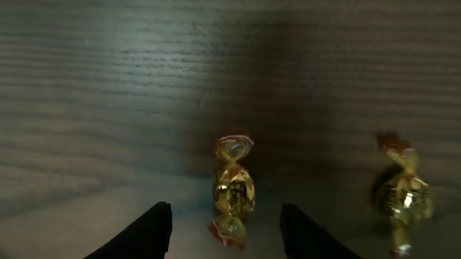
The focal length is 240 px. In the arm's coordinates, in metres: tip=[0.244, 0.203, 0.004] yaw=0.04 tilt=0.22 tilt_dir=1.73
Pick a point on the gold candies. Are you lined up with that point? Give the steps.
Gold candies: pixel (233, 191)
Going straight down, the gripper lands at: (230, 204)
Error right in the image ≈ 0.001 m
Error up in the image ≈ 0.008 m
Image right, in the arm's axes = (cos(yaw), sin(yaw)) = (cos(0.04), sin(0.04)) = (0.999, 0.040)
Image up, in the arm's axes = (-sin(yaw), cos(yaw)) = (-0.040, 0.999)
Move = error right × image right + error up × image up = 0.001 × (0.999, 0.040) + 0.008 × (-0.040, 0.999) = (0.001, 0.008) m
New position = tip + move = (0.244, 0.203) + (0.001, 0.008) = (0.245, 0.211) m
Distance to move = √(0.001² + 0.008²) = 0.008 m
Lined up (within 0.02 m)? 0.008 < 0.02, so yes
